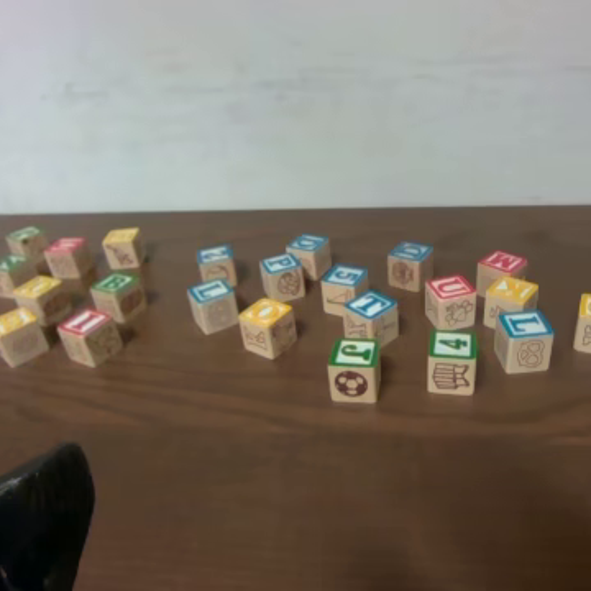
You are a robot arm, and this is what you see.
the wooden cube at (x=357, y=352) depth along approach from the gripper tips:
23 centimeters.
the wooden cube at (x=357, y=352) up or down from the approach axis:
Down.
